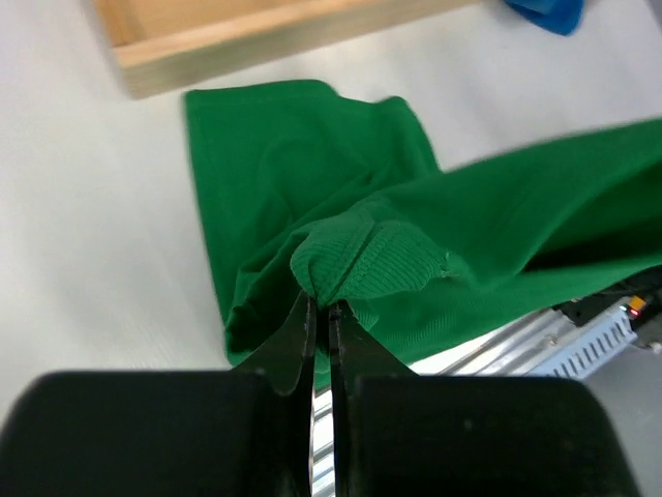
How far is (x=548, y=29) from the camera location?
0.461 metres

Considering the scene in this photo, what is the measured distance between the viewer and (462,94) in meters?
0.421

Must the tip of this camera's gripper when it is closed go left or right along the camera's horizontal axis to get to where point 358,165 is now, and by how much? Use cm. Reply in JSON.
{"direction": "right", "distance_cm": 2.6}

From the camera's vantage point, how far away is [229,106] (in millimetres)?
349

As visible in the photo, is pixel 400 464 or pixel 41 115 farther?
pixel 41 115

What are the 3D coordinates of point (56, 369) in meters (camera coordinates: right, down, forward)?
(-0.205, 0.087, 0.296)

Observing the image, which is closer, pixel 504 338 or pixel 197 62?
pixel 197 62

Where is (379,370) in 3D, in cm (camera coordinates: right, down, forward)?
(0.9, 2.3, 7.9)

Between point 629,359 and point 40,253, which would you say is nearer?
point 40,253

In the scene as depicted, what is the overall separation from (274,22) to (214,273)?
21.0 centimetres

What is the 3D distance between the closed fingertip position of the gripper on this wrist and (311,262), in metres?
0.032

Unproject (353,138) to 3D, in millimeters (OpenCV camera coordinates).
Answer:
(19, -106, 375)

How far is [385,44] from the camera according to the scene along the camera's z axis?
1.329 ft

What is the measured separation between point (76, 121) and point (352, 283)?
31.2cm

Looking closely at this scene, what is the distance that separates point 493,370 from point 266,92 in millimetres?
338

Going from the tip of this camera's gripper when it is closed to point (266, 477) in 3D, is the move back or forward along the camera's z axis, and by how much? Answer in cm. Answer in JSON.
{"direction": "back", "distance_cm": 10.7}

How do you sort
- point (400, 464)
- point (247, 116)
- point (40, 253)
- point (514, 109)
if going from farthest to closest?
point (514, 109)
point (247, 116)
point (40, 253)
point (400, 464)

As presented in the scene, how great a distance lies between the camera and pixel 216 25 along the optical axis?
31.0cm

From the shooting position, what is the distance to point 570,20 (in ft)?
1.486

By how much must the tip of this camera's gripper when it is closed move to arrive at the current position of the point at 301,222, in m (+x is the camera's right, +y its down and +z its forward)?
(-0.025, -0.045, 0.196)

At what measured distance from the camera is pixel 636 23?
1.653 ft

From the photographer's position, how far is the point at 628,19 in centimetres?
50.1

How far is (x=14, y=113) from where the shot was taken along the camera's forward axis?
12.21 inches

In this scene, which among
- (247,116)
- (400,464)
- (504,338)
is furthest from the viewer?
(504,338)

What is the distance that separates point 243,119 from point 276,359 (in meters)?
0.307

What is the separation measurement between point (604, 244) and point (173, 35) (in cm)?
31.6

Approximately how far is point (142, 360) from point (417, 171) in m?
0.282
